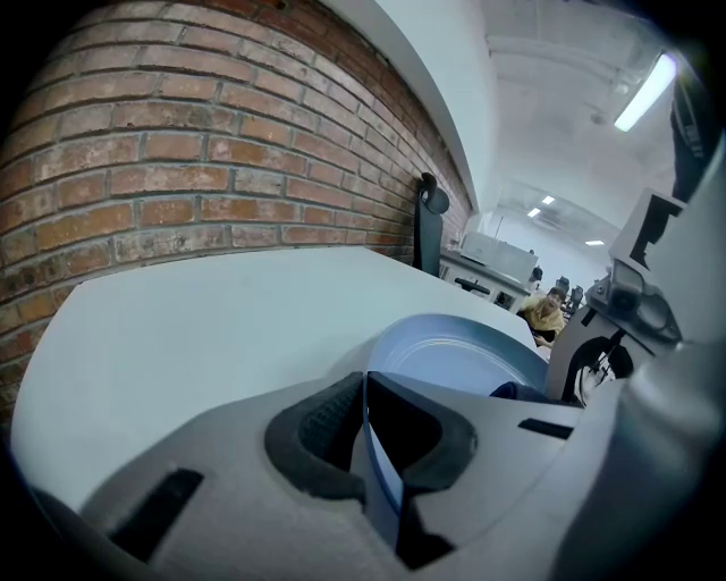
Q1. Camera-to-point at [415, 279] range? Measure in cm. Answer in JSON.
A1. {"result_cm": 46.0}

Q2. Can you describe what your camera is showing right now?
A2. My gripper's dark-tipped fingers are in front of a white tabletop, with a round blue dish near them. A brick wall runs along the left, and a room with ceiling lights and a person stretches away on the right.

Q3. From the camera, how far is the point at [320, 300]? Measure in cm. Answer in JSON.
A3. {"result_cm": 26.1}

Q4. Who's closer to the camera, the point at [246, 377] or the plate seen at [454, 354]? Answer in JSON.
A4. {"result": "point at [246, 377]"}

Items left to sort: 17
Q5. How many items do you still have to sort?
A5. 17 items.

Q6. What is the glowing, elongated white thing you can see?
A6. A ceiling light.

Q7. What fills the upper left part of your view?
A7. A brick wall.

